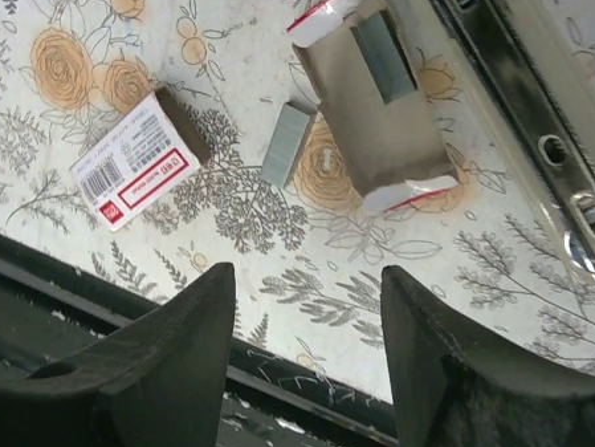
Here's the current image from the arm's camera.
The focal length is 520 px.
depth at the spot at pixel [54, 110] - 268 mm.
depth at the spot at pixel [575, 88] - 159 mm.
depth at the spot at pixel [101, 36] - 240 mm.
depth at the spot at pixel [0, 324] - 360 mm.
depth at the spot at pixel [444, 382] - 77 mm.
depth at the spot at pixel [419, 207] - 208 mm.
